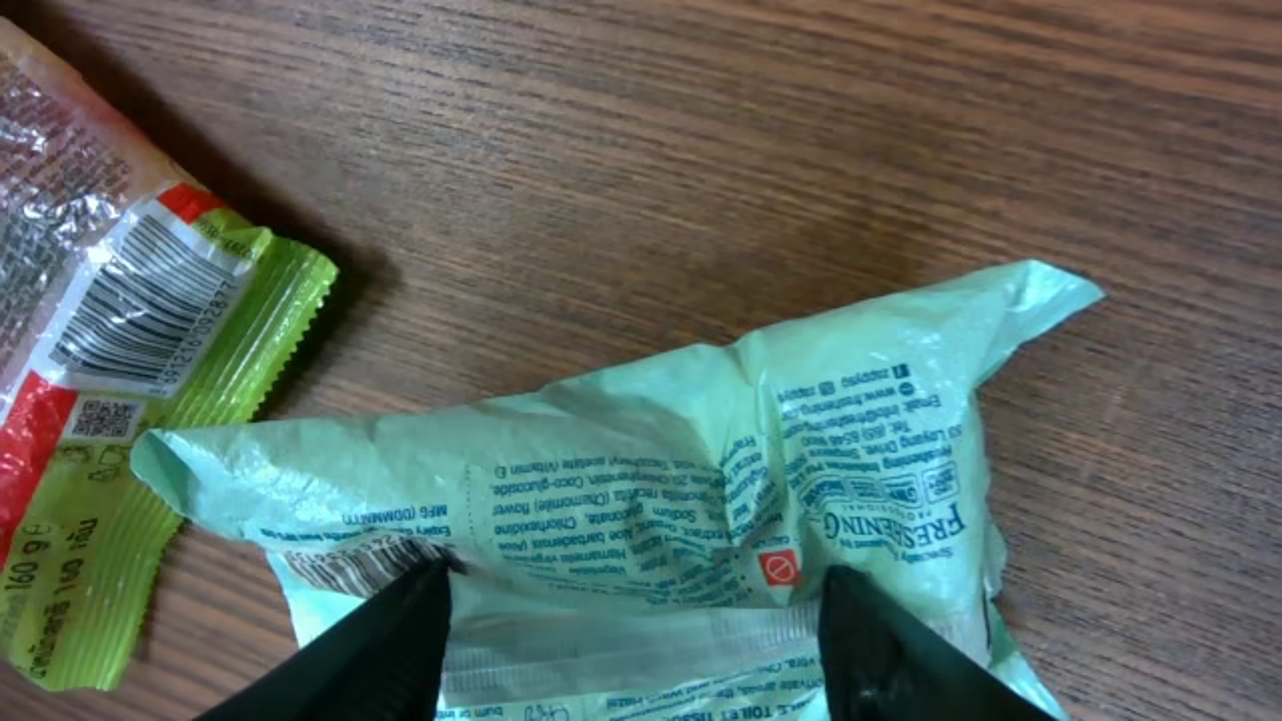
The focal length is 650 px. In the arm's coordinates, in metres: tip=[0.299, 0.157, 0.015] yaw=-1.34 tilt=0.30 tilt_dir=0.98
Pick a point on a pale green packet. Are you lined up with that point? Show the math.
Pale green packet: pixel (666, 487)
Going straight down, the gripper lands at: (633, 597)
Gap right in the picture ≈ 0.004 m
Gap up in the picture ≈ 0.018 m
Picture right, in the arm's axes = (cos(yaw), sin(yaw)) = (cos(-1.34), sin(-1.34)) = (0.229, -0.973)
Picture up, in the arm's axes = (-sin(yaw), cos(yaw)) = (0.973, 0.229)
Move = gap right × picture right + gap up × picture up = 0.004 × (0.229, -0.973) + 0.018 × (0.973, 0.229) = (0.018, 0.000) m
New position = tip + move = (0.299, 0.157) + (0.018, 0.000) = (0.317, 0.157) m
Length of the move = √(0.018² + 0.000²) = 0.018 m
Lined up (within 0.02 m)? 0.018 < 0.02, so yes
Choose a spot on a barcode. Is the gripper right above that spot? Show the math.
Barcode: pixel (141, 327)
Going straight down, the gripper lands at: (633, 597)
Gap right in the picture ≈ -0.090 m
Gap up in the picture ≈ 0.035 m
Picture right, in the arm's axes = (cos(yaw), sin(yaw)) = (cos(-1.34), sin(-1.34)) = (0.229, -0.973)
Picture up, in the arm's axes = (-sin(yaw), cos(yaw)) = (0.973, 0.229)
Move = gap right × picture right + gap up × picture up = -0.090 × (0.229, -0.973) + 0.035 × (0.973, 0.229) = (0.013, 0.096) m
New position = tip + move = (0.299, 0.157) + (0.013, 0.096) = (0.312, 0.253) m
Length of the move = √(0.013² + 0.096²) = 0.097 m
Lined up (within 0.02 m)? 0.097 ≥ 0.02, so no
